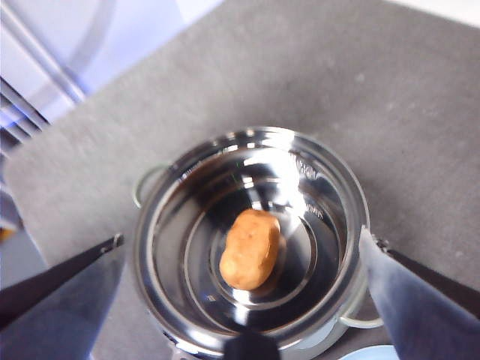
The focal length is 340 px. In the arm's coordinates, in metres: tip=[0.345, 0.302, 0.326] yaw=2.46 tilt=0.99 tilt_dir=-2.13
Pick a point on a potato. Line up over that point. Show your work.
Potato: at (251, 248)
Going straight down, the gripper lands at: (284, 334)
Gap right in the picture ≈ -0.031 m
Gap up in the picture ≈ 0.087 m
Picture right, in the arm's axes = (cos(yaw), sin(yaw)) = (cos(2.46), sin(2.46)) = (-0.777, 0.630)
Picture up, in the arm's axes = (-sin(yaw), cos(yaw)) = (-0.630, -0.777)
Move = gap right × picture right + gap up × picture up = -0.031 × (-0.777, 0.630) + 0.087 × (-0.630, -0.777) = (-0.031, -0.087) m
New position = tip + move = (0.345, 0.302) + (-0.031, -0.087) = (0.314, 0.215) m
Distance to move = √((-0.031)² + (-0.087)²) = 0.092 m
Already lined up (within 0.02 m)? 0.092 ≥ 0.02, so no
